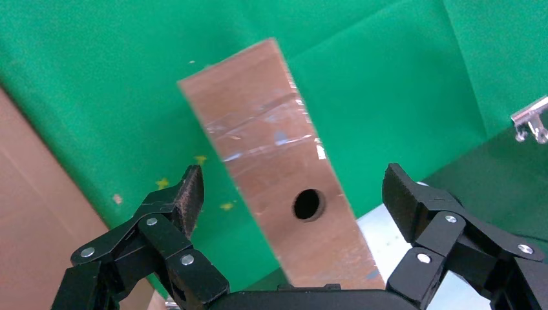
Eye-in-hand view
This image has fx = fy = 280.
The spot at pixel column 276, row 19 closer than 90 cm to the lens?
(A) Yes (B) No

(A)

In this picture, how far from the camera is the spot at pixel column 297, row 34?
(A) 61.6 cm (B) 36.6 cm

(B)

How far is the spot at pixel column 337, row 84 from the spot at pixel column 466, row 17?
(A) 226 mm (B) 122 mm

(A)

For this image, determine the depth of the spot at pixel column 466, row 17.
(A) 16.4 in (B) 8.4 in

(A)

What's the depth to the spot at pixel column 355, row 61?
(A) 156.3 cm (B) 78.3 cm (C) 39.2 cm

(C)

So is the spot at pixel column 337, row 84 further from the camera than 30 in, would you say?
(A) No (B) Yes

(A)

